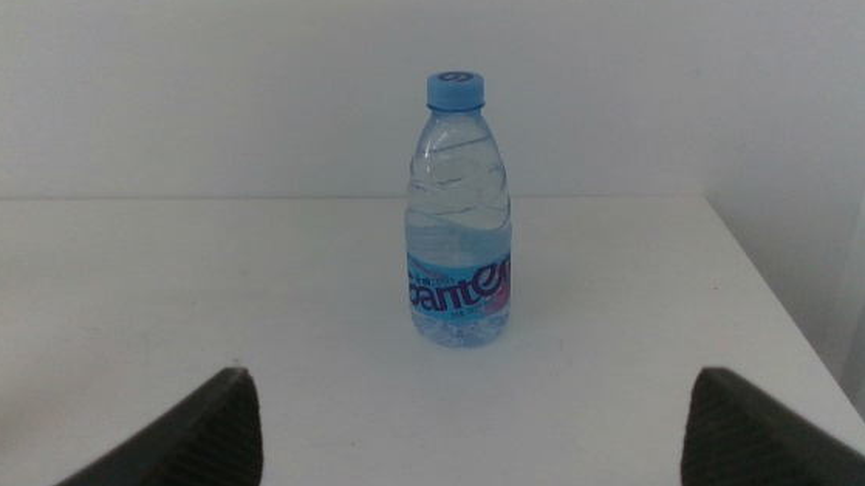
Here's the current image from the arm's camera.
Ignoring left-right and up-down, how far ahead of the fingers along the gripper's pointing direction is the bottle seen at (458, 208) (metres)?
0.283 m

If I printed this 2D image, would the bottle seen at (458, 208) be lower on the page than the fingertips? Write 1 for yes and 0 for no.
0

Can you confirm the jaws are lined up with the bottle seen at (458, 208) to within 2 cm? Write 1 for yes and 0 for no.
0

